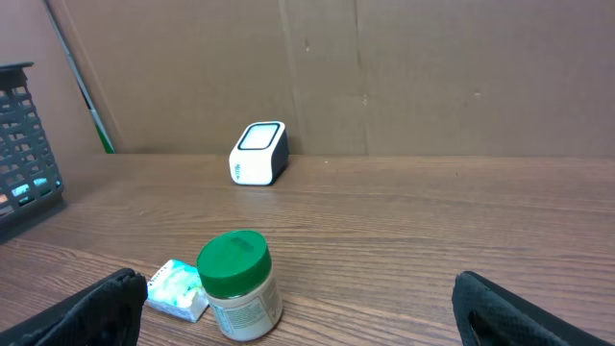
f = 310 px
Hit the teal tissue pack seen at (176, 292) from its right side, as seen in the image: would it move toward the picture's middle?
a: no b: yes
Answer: a: no
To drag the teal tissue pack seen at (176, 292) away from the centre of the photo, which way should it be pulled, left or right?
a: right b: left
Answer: b: left
